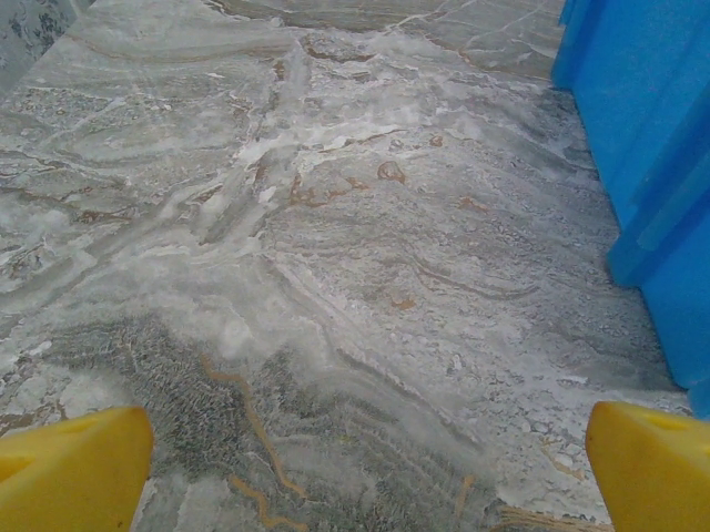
Measured from the camera, point x=436, y=129 is two hundred thirty-four millimetres away.
Between point x=517, y=96 and point x=47, y=284, the greater distance from the camera belongs to point x=517, y=96.
Point x=517, y=96 and point x=39, y=324 are two hundred sixty-two millimetres apart.
